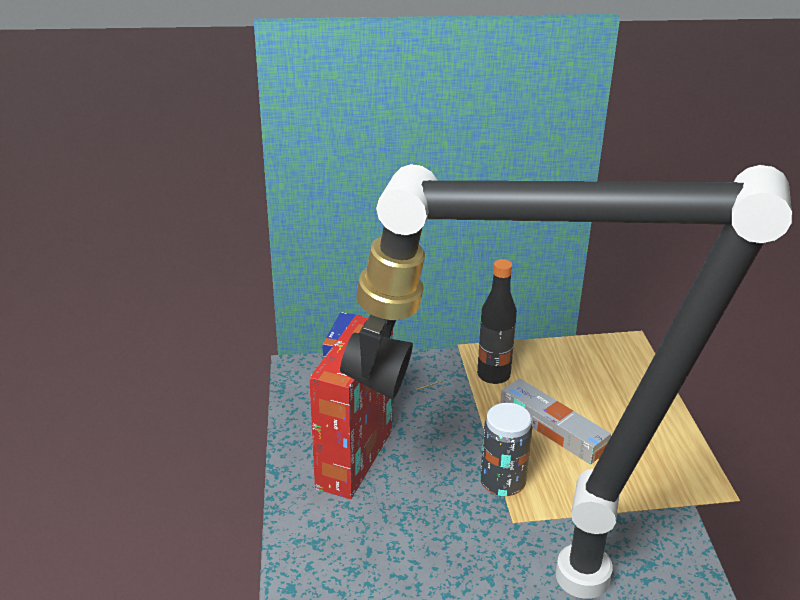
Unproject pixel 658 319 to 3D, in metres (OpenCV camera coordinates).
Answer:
(0.893, 0.067, 3.411)

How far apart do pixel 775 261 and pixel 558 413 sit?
2.433 meters

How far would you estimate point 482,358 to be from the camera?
1.727 m

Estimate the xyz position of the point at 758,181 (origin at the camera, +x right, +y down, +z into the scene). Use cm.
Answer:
(36.3, -12.0, 99.9)

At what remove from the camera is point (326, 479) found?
150.6 centimetres

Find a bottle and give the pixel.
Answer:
(497,328)

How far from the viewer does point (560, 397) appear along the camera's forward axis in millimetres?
1715

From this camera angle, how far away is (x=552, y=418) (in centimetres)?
161.0

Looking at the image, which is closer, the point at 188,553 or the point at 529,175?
the point at 529,175

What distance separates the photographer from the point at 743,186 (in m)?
1.008

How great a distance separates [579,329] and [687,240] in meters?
0.786

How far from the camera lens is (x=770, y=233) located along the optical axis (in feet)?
3.278

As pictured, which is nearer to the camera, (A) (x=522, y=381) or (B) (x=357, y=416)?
(B) (x=357, y=416)

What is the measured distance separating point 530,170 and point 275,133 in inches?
20.41

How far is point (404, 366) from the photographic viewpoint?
4.285ft

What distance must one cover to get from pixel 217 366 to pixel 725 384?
63.61 inches

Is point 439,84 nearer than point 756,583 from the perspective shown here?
Yes

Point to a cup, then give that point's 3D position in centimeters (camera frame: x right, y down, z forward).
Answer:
[381, 365], at (-2.3, 8.2, 123.9)

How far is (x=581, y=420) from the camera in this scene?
1606 millimetres
